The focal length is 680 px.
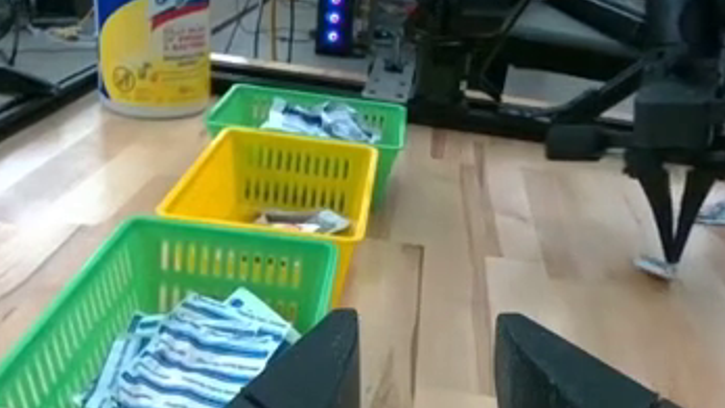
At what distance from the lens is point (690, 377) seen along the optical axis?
40.0 cm

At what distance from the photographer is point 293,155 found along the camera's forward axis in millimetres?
510

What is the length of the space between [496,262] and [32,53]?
3060 mm

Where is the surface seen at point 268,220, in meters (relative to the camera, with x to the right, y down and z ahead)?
(-0.069, 0.013, 0.501)

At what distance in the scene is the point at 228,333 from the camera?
1.082 feet

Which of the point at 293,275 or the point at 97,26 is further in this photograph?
the point at 97,26

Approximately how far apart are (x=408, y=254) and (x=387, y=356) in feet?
0.383

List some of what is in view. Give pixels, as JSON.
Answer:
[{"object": "table", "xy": [575, 331]}]

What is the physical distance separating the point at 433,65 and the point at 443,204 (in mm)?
237

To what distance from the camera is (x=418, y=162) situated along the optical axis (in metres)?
0.638

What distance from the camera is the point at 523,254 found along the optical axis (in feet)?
1.664

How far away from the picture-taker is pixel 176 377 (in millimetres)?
300

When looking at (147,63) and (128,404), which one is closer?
(128,404)

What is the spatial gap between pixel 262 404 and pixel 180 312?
0.283m

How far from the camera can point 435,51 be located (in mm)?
734

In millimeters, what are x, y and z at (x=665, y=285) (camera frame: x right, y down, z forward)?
(223, 60, 491)

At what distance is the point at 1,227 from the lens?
1.495 feet

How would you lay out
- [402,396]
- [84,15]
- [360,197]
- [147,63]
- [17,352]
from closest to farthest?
[17,352] < [402,396] < [360,197] < [147,63] < [84,15]
